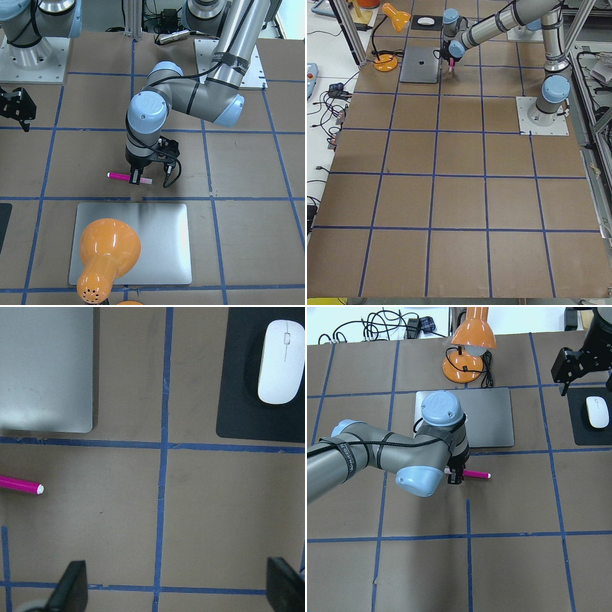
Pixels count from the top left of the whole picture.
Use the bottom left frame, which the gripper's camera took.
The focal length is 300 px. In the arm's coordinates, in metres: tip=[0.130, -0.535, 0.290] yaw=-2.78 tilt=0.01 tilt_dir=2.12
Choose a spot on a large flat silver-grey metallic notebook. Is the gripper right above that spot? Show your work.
Large flat silver-grey metallic notebook: at (30, 377)
Spot straight below the gripper: (160, 473)
Error right in the image ≈ -0.183 m
Error up in the image ≈ 0.147 m
Image right, in the arm's axes = (cos(yaw), sin(yaw)) = (cos(-2.78), sin(-2.78)) = (-0.935, -0.354)
Image up, in the arm's axes = (-sin(yaw), cos(yaw)) = (0.354, -0.935)
Move = error right × image right + error up × image up = -0.183 × (-0.935, -0.354) + 0.147 × (0.354, -0.935) = (0.223, -0.073) m
New position = tip + move = (0.130, -0.535) + (0.223, -0.073) = (0.353, -0.608) m
Distance to move = √(0.223² + (-0.073)²) = 0.235 m
Lined up (within 0.02 m)? 0.235 ≥ 0.02, so no
